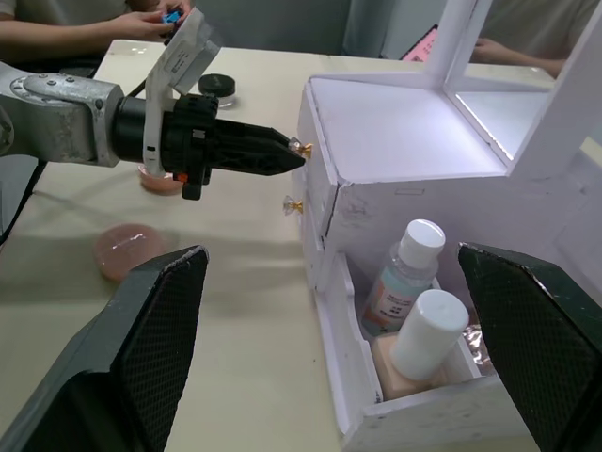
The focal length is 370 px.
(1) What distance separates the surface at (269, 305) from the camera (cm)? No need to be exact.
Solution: 29 cm from the camera.
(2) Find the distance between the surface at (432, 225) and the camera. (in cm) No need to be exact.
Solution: Roughly 21 cm from the viewpoint.
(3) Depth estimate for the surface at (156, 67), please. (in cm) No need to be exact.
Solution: I'd say 23 cm.
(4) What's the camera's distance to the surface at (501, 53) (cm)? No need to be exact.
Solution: Approximately 96 cm.
